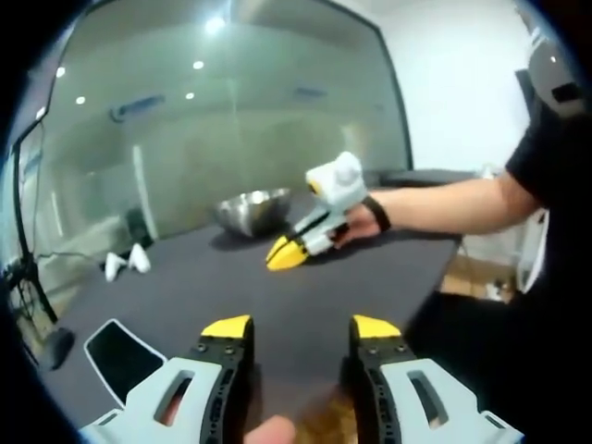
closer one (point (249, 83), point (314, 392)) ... point (314, 392)
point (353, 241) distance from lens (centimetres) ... 34.8
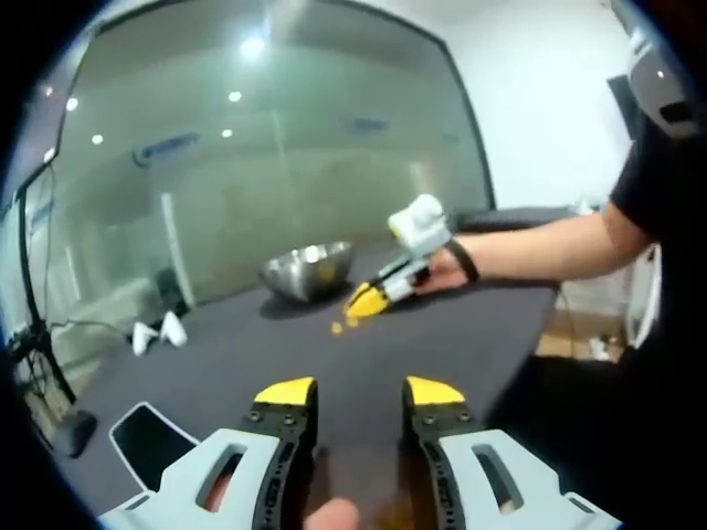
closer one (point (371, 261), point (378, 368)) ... point (378, 368)
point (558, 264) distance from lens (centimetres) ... 25.4
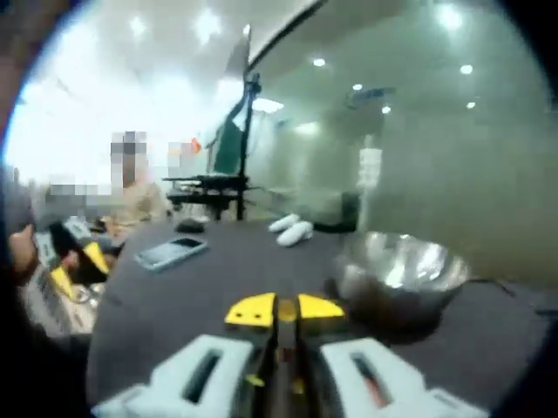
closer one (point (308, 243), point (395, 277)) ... point (395, 277)
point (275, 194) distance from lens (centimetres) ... 121.2
